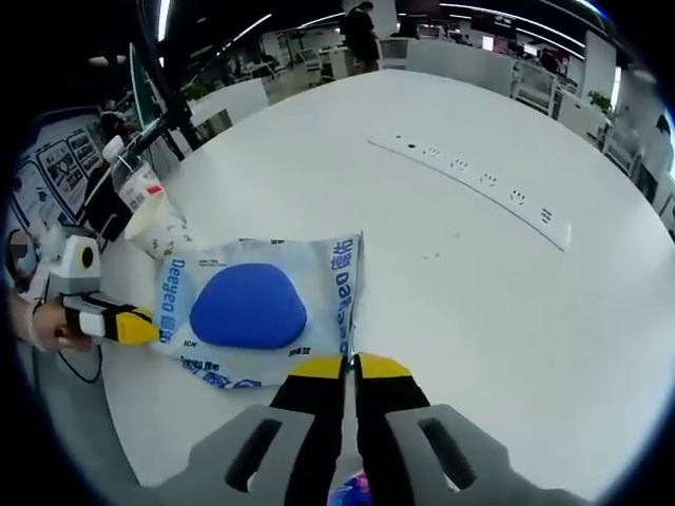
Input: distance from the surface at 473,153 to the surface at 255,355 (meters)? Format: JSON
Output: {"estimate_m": 0.347}
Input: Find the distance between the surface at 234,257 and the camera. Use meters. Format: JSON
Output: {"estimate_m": 0.192}
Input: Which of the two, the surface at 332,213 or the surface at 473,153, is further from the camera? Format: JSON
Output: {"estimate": "surface at 473,153"}
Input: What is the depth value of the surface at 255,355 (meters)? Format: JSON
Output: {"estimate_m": 0.144}
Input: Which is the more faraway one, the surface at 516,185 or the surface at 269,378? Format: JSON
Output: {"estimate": "surface at 516,185"}
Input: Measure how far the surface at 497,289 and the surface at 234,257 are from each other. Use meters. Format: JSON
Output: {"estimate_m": 0.233}
